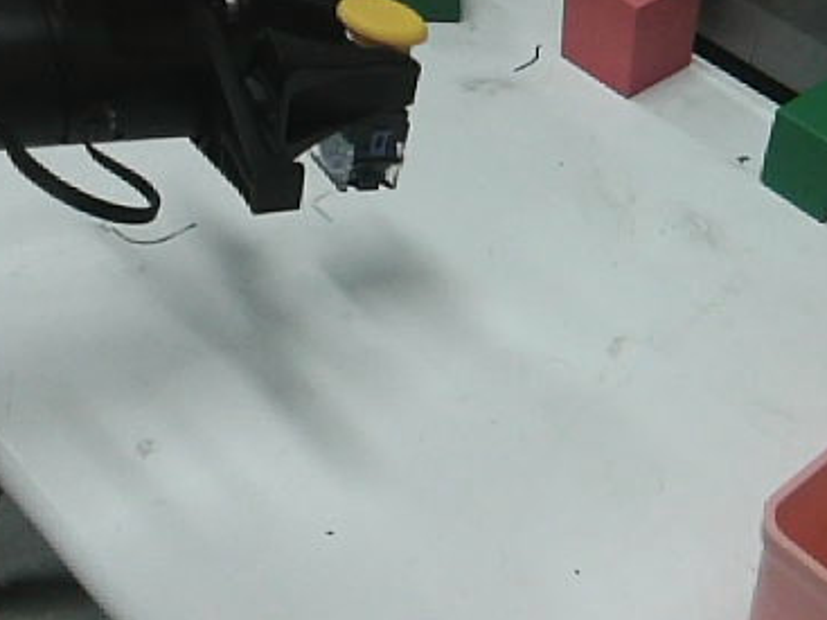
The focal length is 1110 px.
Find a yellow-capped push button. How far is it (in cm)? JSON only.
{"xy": [379, 21], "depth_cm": 46.9}
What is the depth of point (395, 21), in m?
0.473
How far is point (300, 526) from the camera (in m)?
0.479
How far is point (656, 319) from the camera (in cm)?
57.1
